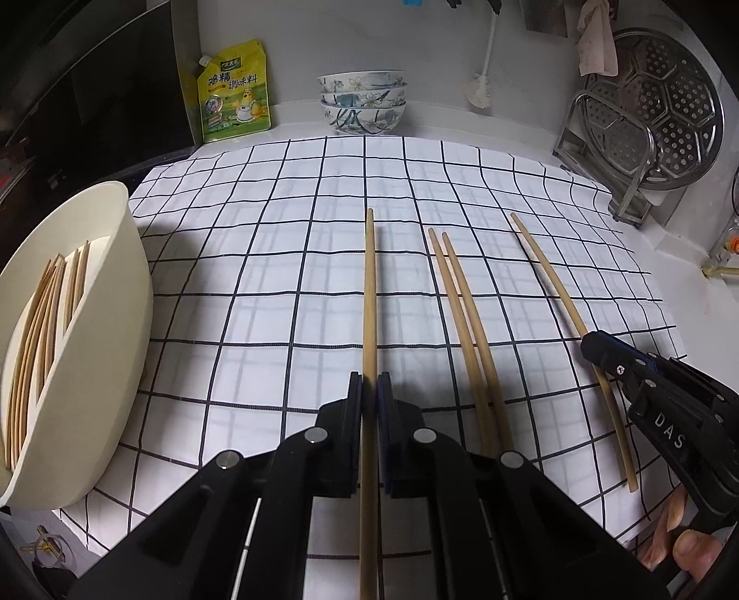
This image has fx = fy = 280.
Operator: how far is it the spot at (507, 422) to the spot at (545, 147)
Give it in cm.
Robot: 54.2 centimetres.
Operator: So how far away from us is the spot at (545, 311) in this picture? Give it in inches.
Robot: 7.2 inches.
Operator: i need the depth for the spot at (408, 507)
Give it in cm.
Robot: 11.0 centimetres.
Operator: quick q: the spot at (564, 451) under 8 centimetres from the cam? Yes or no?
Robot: No.
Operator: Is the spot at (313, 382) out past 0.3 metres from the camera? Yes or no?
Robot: No.
